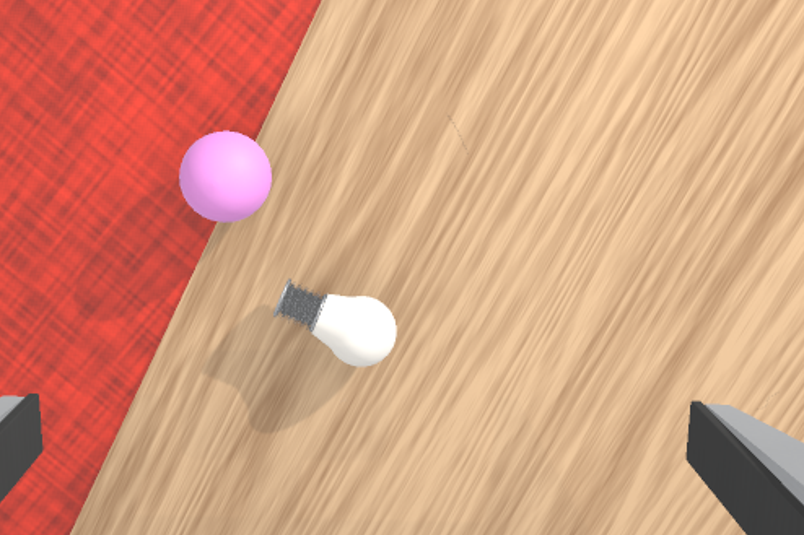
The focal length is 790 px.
tip-to-ball offset ... 41 millimetres to the left, 26 millimetres up, 110 millimetres forward
approach-axis distance from the fingertips to the bulb ... 117 millimetres
pixel (378, 231) offset from gripper (L/R) ... 5 millimetres to the right
